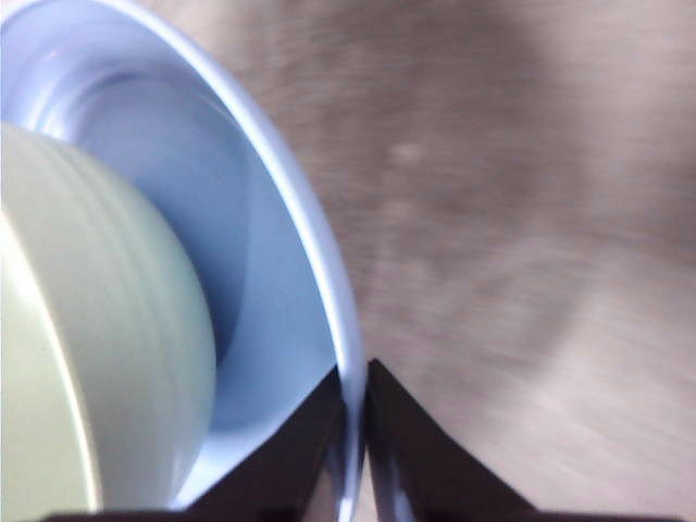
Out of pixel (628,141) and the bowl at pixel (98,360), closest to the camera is the bowl at pixel (98,360).
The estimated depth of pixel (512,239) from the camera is 15.6 centimetres.
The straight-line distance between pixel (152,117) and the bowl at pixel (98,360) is 8.6 centimetres.
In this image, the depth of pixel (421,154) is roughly 17.0 centimetres.
